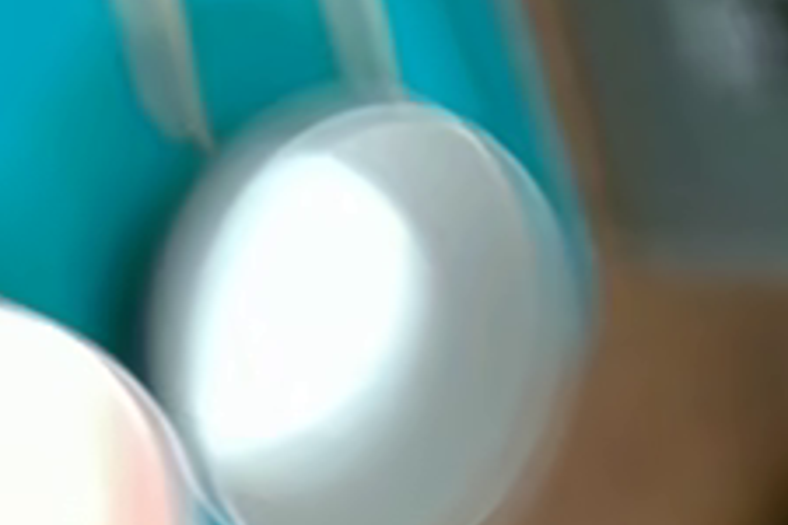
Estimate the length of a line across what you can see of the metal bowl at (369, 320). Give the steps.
Real size ≈ 12.2 cm
Edge pixels: (219, 513), (505, 155)
Size in pixels = √((505 − 219)² + (513 − 155)²) = 458 px
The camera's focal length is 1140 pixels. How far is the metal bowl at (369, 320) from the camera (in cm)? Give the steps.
Distance from the camera = focal length × real size ÷ size in pixels = 1140 × 12.2 ÷ 458 = 30.4 cm
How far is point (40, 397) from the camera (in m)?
0.244
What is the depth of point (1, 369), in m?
0.237
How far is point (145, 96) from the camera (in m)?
0.281
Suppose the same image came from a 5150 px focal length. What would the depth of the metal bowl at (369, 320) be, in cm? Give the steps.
Distance from the camera = focal length × real size ÷ size in pixels = 5150 × 12.2 ÷ 458 = 137.2 cm
